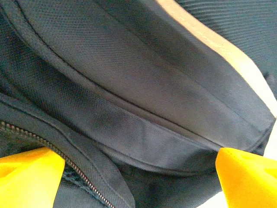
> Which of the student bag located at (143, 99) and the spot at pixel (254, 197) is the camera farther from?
student bag located at (143, 99)
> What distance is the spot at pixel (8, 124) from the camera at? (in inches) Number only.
3.1
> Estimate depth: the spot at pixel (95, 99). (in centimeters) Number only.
9.3
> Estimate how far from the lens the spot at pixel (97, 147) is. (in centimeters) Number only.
9.9
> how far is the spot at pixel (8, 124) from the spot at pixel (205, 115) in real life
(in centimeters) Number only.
11.2
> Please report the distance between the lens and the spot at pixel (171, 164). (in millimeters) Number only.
119
